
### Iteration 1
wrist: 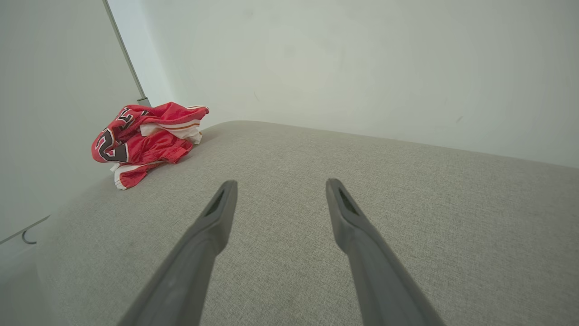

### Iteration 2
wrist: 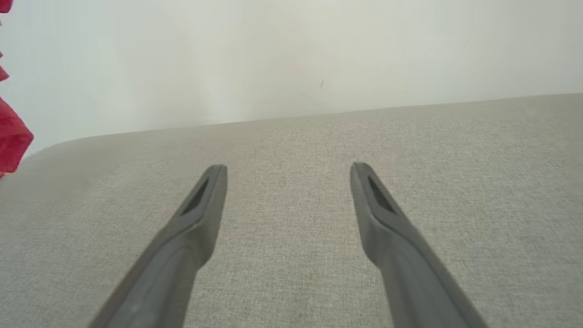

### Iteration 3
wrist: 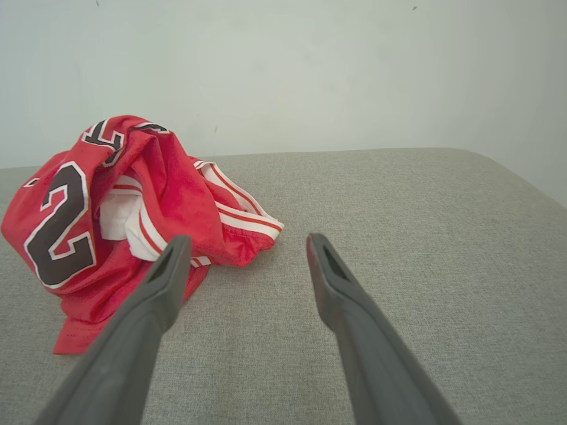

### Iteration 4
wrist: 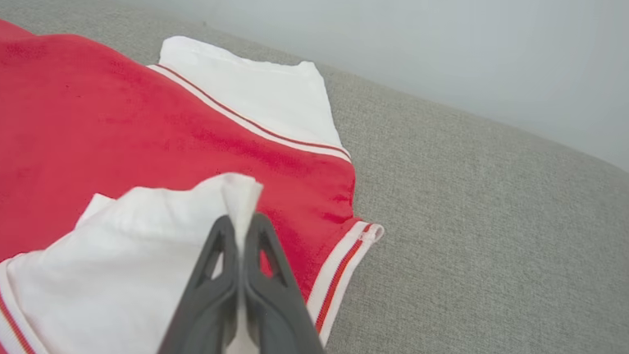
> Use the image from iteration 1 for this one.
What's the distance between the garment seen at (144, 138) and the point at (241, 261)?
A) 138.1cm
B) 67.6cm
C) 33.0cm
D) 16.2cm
C
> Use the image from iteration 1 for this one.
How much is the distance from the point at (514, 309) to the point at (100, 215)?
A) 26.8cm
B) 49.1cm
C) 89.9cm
B
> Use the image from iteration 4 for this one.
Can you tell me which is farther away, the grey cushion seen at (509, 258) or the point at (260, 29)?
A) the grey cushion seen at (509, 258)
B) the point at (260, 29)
B
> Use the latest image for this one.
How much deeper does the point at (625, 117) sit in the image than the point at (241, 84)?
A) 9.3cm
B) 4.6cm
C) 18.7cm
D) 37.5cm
C
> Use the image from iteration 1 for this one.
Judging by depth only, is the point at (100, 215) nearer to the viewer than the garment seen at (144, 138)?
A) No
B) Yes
B
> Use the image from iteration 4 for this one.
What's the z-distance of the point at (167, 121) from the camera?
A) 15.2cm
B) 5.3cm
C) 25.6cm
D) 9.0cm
C
